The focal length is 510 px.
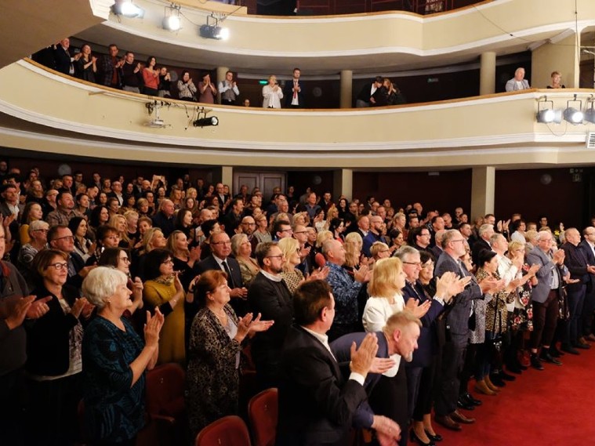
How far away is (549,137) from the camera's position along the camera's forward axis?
899 centimetres

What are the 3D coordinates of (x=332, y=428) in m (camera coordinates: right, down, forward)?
(0.14, 0.82, 2.04)

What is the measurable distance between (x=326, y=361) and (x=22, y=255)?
287 centimetres

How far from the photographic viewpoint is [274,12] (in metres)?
14.7

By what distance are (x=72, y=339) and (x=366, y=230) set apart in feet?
14.5

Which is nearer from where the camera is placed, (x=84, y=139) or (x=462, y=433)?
(x=462, y=433)

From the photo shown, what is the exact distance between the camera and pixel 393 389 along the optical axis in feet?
9.11

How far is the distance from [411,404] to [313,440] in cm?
153

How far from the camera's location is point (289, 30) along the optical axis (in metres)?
11.9

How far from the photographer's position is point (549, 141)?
356 inches

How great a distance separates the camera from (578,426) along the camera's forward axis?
401 cm

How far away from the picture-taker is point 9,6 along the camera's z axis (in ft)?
10.2

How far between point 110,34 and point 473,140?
24.9 ft

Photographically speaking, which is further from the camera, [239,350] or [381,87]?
[381,87]

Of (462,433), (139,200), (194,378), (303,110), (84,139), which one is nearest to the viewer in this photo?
(194,378)

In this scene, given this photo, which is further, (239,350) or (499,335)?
(499,335)

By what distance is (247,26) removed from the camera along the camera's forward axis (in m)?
11.8

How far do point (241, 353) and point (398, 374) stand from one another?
3.83 ft

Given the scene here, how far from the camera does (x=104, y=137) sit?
30.9 feet

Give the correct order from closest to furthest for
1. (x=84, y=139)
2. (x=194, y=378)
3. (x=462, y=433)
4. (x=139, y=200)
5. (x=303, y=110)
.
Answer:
(x=194, y=378), (x=462, y=433), (x=139, y=200), (x=84, y=139), (x=303, y=110)

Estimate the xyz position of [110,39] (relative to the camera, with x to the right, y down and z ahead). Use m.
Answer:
(-3.96, -3.89, 10.86)

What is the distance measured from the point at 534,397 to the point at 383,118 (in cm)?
748

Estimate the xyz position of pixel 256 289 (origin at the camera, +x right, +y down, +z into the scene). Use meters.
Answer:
(-0.26, 0.42, 3.24)
